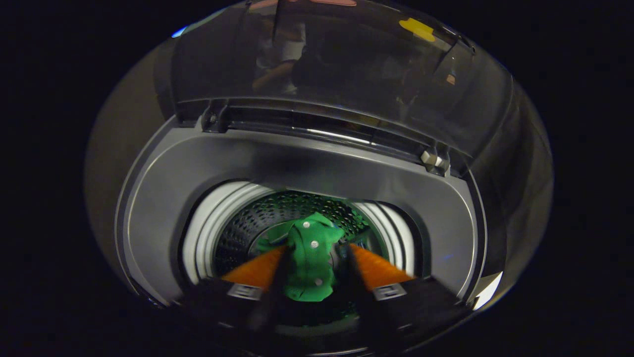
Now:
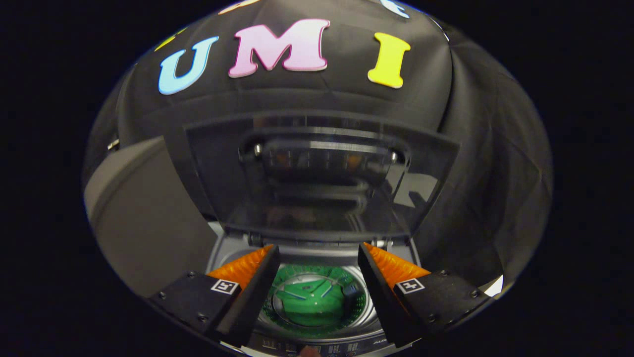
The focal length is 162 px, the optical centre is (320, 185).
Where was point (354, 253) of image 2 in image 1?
[394, 157]
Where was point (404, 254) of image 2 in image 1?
[453, 187]
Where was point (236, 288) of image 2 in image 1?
on the gripper
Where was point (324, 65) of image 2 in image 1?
out of view
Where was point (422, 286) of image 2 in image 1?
on the gripper
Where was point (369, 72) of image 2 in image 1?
out of view
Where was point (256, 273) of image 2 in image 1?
on the gripper
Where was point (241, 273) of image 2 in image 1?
on the gripper
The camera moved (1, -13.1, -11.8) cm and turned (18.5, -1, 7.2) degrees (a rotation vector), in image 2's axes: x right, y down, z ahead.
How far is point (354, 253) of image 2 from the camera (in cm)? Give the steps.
In image 1: (394, 157)
Lens distortion: too large to triangulate
Estimated depth ≈ 26.2 cm
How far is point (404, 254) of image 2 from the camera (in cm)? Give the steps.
In image 1: (453, 187)
Lens distortion: too large to triangulate
Estimated depth ≈ 27.1 cm
